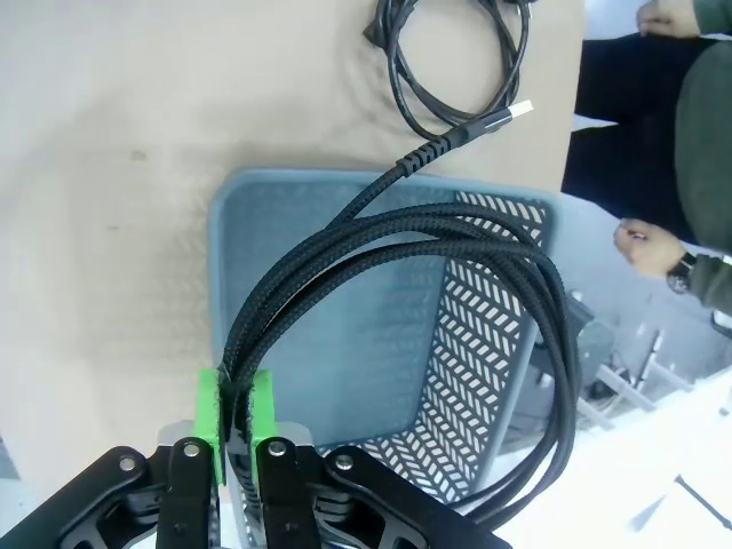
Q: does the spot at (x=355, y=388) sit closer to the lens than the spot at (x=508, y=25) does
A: No.
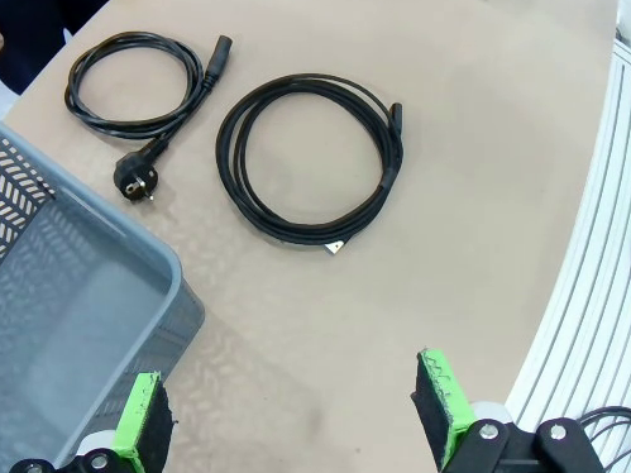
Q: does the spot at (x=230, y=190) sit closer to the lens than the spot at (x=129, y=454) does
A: No.
